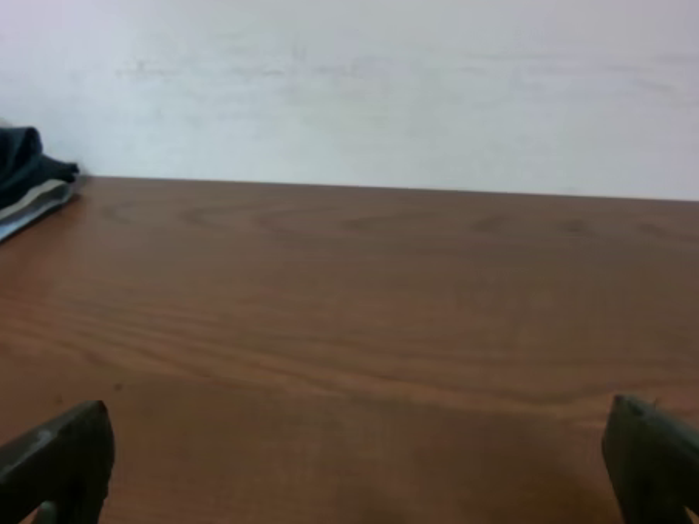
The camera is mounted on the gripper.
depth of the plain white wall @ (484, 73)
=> 53cm
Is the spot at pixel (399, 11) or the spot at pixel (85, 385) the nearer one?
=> The spot at pixel (85, 385)
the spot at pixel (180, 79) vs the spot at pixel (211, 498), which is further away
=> The spot at pixel (180, 79)
